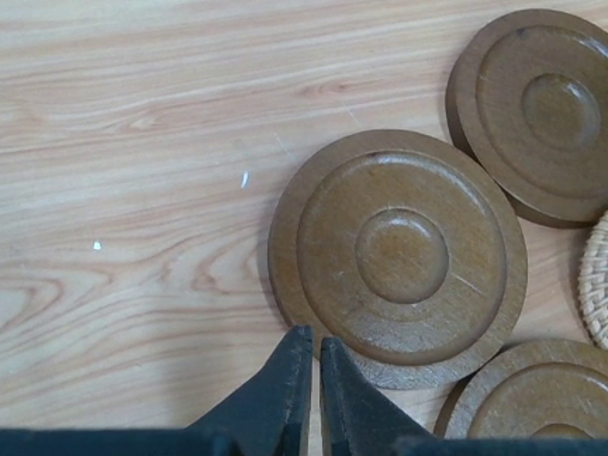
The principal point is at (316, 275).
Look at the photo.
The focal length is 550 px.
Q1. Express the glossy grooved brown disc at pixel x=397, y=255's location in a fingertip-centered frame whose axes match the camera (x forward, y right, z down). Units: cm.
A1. (8.1, 3.4, -2.7)

